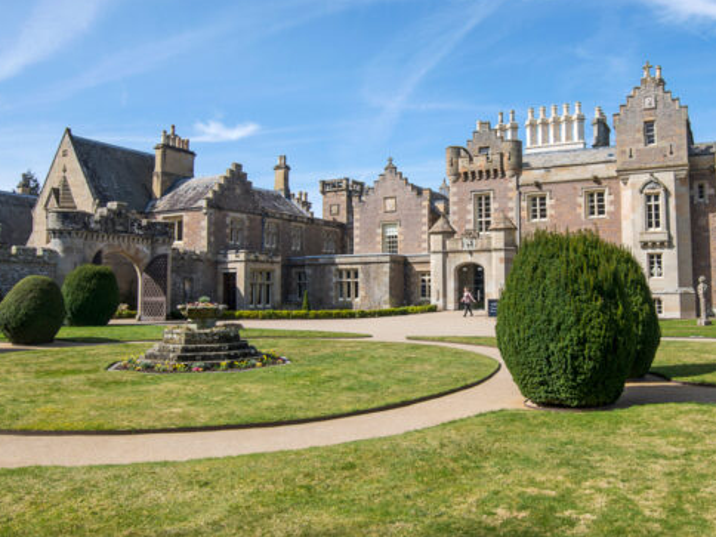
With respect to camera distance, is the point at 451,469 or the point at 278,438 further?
the point at 278,438

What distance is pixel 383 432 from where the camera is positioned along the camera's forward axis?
343 inches

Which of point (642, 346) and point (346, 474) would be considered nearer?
point (346, 474)

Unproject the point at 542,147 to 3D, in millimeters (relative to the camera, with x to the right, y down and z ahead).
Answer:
(14735, -9705, 48771)

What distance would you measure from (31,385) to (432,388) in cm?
764

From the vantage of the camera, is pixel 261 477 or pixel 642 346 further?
pixel 642 346

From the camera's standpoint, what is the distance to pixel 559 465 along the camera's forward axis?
664 centimetres

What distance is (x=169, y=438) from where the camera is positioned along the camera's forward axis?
8920 mm

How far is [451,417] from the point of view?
938 centimetres

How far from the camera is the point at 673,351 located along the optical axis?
15825 mm

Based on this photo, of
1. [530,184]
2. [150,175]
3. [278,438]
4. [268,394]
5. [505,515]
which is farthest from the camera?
[150,175]

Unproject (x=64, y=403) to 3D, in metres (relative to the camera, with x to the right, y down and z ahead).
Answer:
(-4.75, 2.20, 11.12)

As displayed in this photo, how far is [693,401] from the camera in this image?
9.73 m

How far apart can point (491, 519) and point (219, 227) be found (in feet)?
122

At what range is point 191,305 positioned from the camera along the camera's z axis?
1635 centimetres

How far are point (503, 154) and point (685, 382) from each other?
90.5 ft

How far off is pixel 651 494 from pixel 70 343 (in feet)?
65.6

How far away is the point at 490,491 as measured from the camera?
5951mm

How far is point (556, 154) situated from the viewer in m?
38.4

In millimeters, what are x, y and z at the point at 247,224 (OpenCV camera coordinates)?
(-7160, -2967, 43084)

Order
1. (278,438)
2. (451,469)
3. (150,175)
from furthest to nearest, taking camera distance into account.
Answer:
(150,175), (278,438), (451,469)

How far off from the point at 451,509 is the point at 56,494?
3.76 metres

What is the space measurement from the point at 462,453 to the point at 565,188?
3127cm
